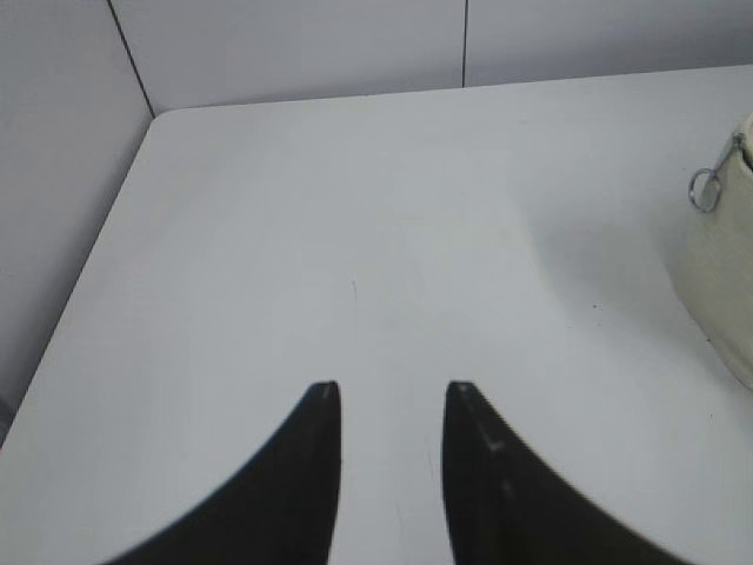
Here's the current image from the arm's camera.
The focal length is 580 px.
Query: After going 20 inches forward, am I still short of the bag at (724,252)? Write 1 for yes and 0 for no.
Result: 0
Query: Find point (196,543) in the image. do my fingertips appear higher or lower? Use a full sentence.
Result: The fingertips are higher in the image.
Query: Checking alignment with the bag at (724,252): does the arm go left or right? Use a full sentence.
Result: Aligning the TCP with the bag at (724,252) requires a shift to the right.
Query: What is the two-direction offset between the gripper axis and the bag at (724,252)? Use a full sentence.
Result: To line the gripper up with the bag at (724,252) in its own frame, it should move 8.8 inches to the right and 2.2 inches down.
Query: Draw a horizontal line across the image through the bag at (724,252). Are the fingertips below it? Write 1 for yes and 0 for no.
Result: 1.
